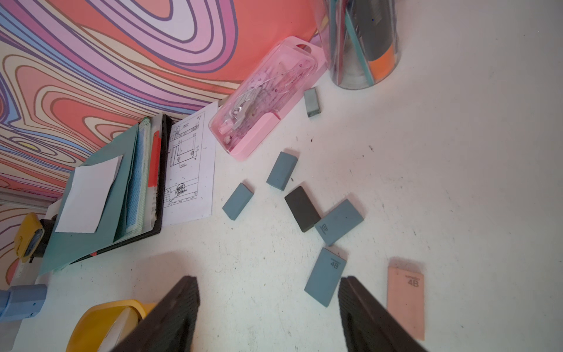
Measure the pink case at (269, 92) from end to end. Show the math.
Actual size ≈ 20.6 cm
Edge pixels: (221, 145), (312, 45)
Apparent size = √((312 - 221)² + (145 - 45)²) = 135 px
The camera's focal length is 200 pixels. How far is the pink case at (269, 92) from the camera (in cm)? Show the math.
Depth = focal length × actual size / apparent size = 200 × 20.6 / 135 = 30.5 cm
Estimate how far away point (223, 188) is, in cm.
31.1
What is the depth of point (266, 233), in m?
0.254
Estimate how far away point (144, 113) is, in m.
0.417
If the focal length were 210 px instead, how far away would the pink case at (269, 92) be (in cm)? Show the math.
Depth = focal length × actual size / apparent size = 210 × 20.6 / 135 = 32.0 cm
